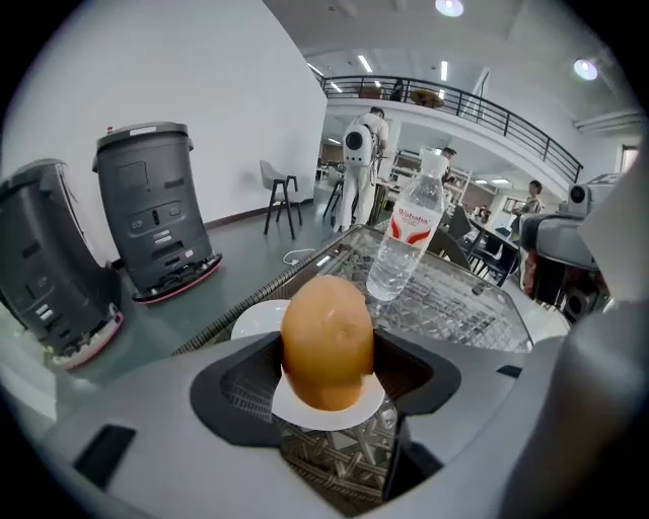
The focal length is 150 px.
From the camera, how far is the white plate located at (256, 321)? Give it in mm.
approx. 168 millimetres
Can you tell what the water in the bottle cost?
No, the photo doesn't show what it cost.
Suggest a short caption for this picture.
A gripper at work in a busy indoor space
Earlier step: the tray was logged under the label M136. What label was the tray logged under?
M136
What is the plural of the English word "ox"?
The plural of "ox" is "oxen".
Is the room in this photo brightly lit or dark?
Brightly lit
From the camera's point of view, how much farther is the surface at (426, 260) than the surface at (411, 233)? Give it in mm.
approx. 223 millimetres
